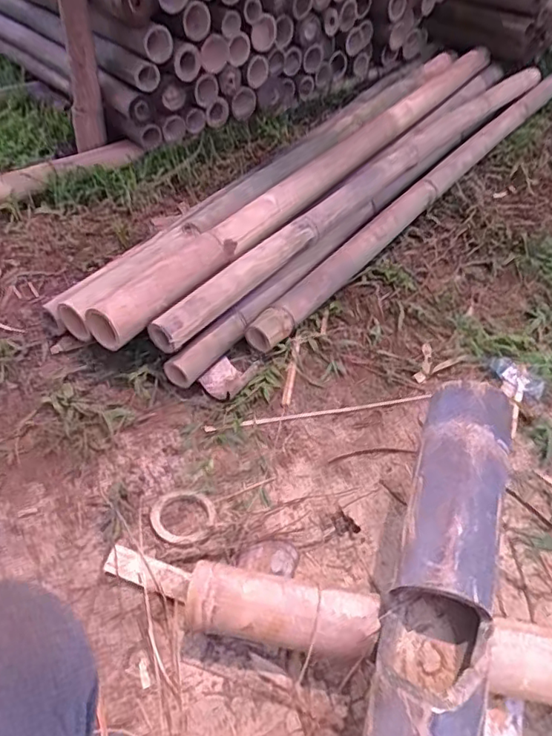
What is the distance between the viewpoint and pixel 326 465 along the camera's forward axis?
0.834 metres

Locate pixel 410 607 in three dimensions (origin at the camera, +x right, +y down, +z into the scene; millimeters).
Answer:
(136, 242, 559)

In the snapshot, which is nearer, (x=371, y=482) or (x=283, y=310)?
(x=371, y=482)

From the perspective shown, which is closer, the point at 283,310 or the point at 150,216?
the point at 283,310

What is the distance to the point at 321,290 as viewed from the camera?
1.021 meters

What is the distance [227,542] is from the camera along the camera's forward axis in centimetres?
70.9

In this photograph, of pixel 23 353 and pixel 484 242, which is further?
pixel 484 242

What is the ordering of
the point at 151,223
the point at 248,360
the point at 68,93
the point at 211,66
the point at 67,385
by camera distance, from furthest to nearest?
the point at 68,93
the point at 211,66
the point at 151,223
the point at 248,360
the point at 67,385

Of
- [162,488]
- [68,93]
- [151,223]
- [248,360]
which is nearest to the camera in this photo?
[162,488]

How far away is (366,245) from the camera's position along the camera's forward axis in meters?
1.123

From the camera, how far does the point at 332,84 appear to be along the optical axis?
69.37 inches

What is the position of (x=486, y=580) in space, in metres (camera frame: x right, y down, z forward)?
(0.202, 0.204, 0.531)

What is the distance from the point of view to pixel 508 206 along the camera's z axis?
55.14 inches

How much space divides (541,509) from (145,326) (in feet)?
2.139

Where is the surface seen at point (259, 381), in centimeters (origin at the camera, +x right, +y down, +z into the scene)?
(-2.7, 2.2, 89.0)

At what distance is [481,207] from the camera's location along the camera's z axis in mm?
1354

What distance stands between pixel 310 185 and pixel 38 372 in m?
0.665

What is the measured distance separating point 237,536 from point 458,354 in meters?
0.544

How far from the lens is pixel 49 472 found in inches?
30.21

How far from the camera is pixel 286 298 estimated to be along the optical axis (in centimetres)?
99.6

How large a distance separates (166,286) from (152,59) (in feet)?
2.392

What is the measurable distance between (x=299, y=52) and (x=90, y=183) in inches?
29.97

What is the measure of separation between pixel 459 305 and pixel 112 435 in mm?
713
